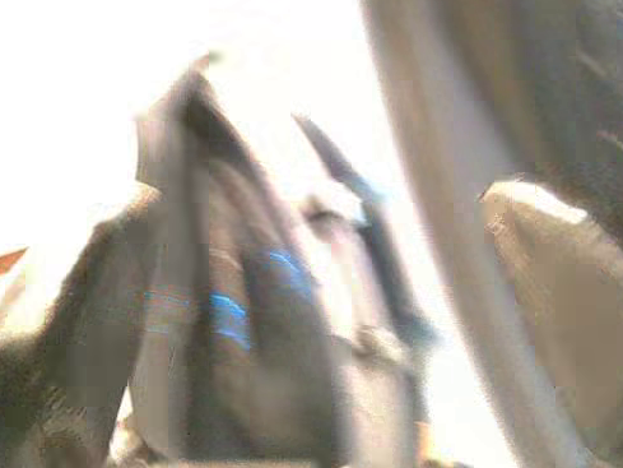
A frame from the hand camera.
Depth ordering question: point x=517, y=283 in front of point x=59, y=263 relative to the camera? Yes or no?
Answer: no
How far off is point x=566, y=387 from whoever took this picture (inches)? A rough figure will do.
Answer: 3
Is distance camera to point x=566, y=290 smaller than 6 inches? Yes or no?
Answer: yes
